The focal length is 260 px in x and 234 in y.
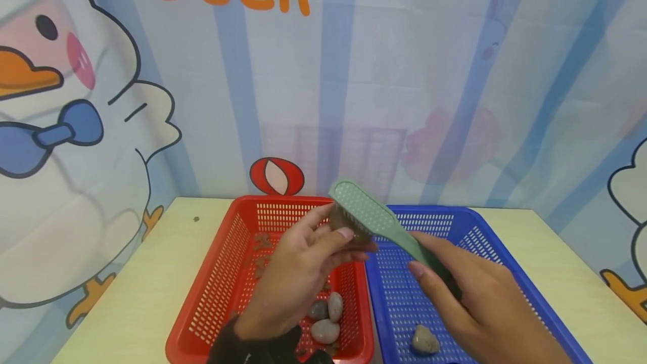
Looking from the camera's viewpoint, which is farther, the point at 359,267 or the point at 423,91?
the point at 423,91

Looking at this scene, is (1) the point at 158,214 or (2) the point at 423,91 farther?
(1) the point at 158,214

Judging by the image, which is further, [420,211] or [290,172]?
[290,172]

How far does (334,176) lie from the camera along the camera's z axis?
660 mm

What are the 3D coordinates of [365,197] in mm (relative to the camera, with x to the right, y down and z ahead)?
(44, 18, 281)

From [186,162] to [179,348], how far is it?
457mm

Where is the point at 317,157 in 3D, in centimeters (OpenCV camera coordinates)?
(-1.7, -6.7, 63.1)

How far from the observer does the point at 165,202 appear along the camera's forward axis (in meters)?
0.655

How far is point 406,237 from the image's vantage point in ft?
0.846

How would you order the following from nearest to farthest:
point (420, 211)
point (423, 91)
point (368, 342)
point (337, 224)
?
1. point (337, 224)
2. point (368, 342)
3. point (423, 91)
4. point (420, 211)

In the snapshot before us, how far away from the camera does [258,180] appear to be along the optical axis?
2.229 ft

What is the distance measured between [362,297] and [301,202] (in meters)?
0.272

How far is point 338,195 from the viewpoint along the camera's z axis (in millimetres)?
280

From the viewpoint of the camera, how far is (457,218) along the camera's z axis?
0.579m

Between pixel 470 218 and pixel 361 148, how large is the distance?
0.291 metres

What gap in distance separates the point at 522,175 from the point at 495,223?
46.9 cm

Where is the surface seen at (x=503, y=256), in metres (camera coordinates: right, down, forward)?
(0.326, 0.148, 0.476)

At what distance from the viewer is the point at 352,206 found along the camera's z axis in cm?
27.4

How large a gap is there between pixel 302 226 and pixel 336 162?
380 millimetres

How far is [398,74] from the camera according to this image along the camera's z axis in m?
0.504

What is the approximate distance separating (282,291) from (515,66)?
59.3 centimetres

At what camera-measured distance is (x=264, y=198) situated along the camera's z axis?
575mm

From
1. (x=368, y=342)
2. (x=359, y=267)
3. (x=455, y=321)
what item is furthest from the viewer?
(x=359, y=267)
